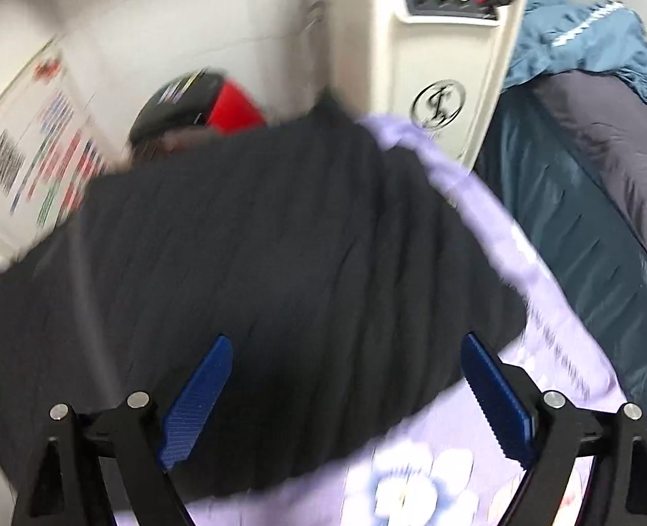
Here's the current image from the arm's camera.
**Question:** Report the depth value at pixel (471, 431).
**Answer:** 26.6 centimeters

**Question:** Nearer to camera: pixel (606, 341), or the beige machine @ (427, 33)?
**Answer:** the beige machine @ (427, 33)

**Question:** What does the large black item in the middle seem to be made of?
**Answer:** It seems to be made of soft fabric.

**Question:** 30 centimeters — is pixel (279, 249) closer than that to the camera? (Y/N)
**Answer:** Y

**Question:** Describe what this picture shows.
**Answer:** A gripper with blue-padded fingers is held over a dark, creased piece of cloth lying on purple floral fabric, with a pale machine and other items behind it.

**Question:** Estimate the camera's range to pixel (161, 35).
**Answer:** 78.5 centimeters

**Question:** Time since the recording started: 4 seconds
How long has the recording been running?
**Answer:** The recording has been running for 4 seconds.

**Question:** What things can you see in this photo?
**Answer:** I can see a black cloth item, purple floral fabric, a pale machine with a round logo, a red and black object, a printed sheet or package, some dark bedding-like fabric and two gripper fingers with blue pads.

